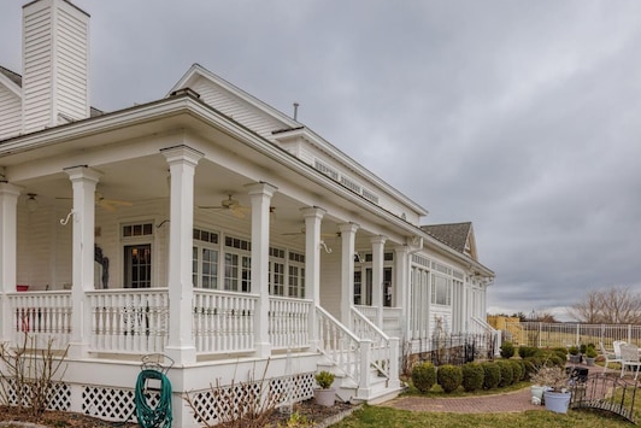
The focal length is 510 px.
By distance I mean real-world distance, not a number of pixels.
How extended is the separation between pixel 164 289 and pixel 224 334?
122 cm

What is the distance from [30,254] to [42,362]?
3.74 m

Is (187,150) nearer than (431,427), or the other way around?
(187,150)

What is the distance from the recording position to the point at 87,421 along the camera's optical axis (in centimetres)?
680

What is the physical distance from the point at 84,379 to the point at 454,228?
66.8ft

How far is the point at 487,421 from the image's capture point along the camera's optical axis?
8299 millimetres

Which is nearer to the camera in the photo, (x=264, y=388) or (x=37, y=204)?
(x=264, y=388)

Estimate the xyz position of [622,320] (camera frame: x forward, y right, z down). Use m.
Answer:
(37.48, 22.18, 7.80)

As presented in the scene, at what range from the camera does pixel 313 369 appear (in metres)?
9.15

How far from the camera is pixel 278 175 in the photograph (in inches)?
339

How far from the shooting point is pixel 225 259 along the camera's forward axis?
38.5ft

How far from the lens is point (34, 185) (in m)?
8.42

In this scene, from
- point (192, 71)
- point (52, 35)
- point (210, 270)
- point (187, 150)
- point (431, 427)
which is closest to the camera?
point (187, 150)

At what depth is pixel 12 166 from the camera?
8.14 meters

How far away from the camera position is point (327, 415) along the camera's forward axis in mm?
7945

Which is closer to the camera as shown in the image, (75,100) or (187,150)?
(187,150)

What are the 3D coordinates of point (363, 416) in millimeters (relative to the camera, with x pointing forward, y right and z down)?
(8149, 688, 3260)

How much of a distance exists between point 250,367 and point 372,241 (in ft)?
20.6

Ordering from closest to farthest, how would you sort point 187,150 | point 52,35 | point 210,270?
1. point 187,150
2. point 52,35
3. point 210,270

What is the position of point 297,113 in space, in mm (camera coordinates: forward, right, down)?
(15132, -700, -2967)

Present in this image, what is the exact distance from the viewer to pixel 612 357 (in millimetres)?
19610

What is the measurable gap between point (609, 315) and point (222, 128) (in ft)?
133

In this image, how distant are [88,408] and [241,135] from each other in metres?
4.37
